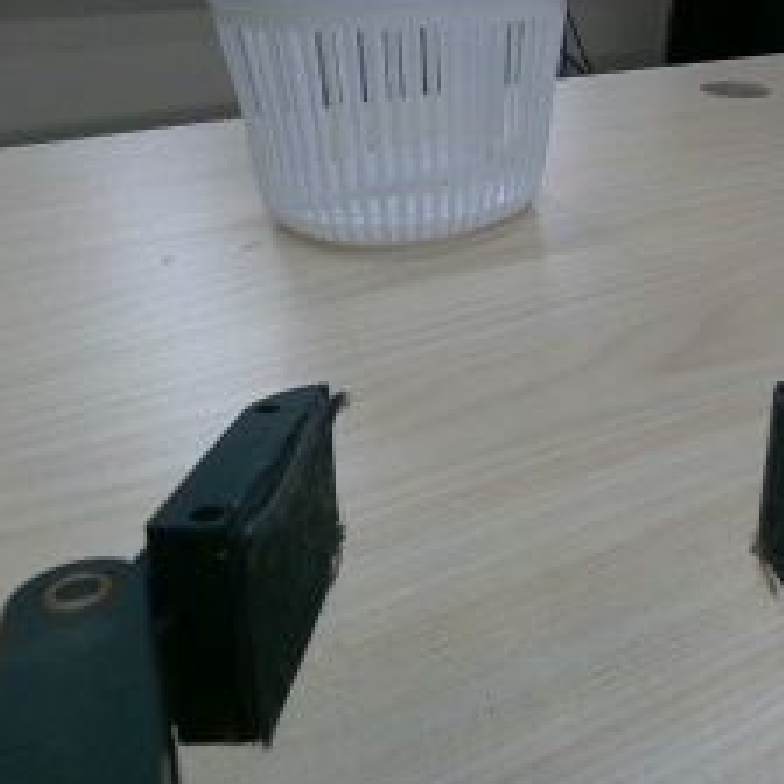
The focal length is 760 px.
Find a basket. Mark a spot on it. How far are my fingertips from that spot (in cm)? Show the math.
Where the fingertips would meet: pixel (555, 432), depth ≈ 11.4 cm
Basket: pixel (393, 57), depth ≈ 26.6 cm
Ahead = object depth − fingertip depth = 26.6 − 11.4 = 15.2 cm
Right of the fingertips ≈ -4.4 cm
Down from the fingertips ≈ -12.1 cm
Total distance = √(ahead² + right² + down²) = √(15.2² + (-4.4)² + (-12.1)²) = 19.9 cm
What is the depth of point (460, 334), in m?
0.261
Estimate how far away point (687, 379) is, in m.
0.239
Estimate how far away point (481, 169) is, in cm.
30.8
